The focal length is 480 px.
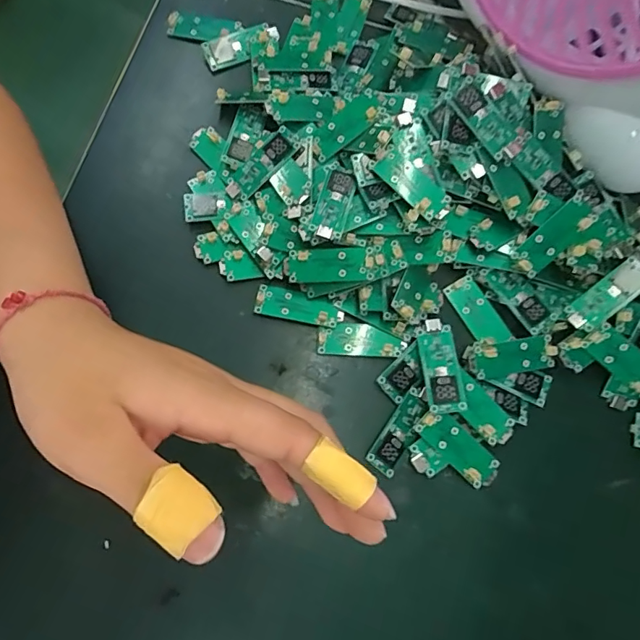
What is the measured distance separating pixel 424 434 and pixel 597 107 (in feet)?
0.675

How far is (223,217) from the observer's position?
28.3 cm

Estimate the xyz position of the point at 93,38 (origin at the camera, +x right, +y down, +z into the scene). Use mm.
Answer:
(-702, -873, 1447)

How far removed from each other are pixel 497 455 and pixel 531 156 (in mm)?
165

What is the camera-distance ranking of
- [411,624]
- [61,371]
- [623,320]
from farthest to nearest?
[623,320], [411,624], [61,371]

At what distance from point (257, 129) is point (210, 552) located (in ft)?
0.819

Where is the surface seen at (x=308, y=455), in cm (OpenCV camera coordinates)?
(-0.4, 4.5, 16.3)

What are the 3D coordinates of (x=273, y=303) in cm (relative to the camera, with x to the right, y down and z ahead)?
(-2.7, -1.0, 28.1)

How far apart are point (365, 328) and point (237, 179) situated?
0.118m

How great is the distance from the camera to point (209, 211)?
0.287 m

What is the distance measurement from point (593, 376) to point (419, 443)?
108mm

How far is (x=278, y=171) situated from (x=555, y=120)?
157 millimetres

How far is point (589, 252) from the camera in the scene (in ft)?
0.888

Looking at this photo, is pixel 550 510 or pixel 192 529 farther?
pixel 550 510

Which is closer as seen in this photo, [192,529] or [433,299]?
[192,529]

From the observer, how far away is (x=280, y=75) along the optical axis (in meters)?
0.307

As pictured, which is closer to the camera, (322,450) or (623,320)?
(322,450)

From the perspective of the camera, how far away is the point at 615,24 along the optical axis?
300mm

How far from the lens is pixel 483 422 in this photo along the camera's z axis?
0.270m

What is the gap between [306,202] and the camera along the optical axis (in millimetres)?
275

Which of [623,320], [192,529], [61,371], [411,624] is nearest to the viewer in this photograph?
[192,529]

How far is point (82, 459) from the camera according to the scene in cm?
15.1

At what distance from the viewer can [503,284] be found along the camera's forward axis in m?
0.288
